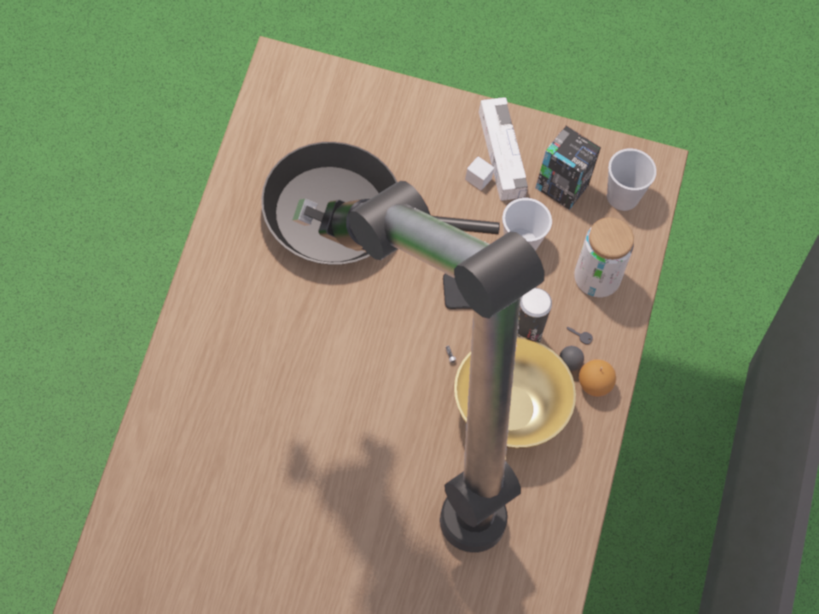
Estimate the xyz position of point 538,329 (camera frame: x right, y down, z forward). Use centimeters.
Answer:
(21.1, 3.7, 341.4)

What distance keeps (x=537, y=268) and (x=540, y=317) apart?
677 millimetres

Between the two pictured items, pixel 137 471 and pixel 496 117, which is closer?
pixel 137 471

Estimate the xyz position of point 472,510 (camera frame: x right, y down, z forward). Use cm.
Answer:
(9.5, 30.9, 316.6)

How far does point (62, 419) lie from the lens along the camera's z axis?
13.560 ft

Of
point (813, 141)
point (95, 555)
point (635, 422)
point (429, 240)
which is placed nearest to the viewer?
point (429, 240)

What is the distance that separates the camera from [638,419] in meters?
4.245

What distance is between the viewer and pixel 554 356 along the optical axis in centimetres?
341.1

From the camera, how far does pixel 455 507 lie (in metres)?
3.222

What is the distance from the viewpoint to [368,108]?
144.74 inches

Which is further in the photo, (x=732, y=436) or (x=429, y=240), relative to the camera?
(x=732, y=436)

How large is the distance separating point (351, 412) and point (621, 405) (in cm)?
44.9

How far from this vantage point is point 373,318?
3487 millimetres

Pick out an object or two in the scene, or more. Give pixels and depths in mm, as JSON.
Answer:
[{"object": "jar", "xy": [604, 257], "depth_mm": 3423}]

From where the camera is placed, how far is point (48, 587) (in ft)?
13.028

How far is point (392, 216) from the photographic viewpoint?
2908mm

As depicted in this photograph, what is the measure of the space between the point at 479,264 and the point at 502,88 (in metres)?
1.954

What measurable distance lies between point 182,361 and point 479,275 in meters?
0.886
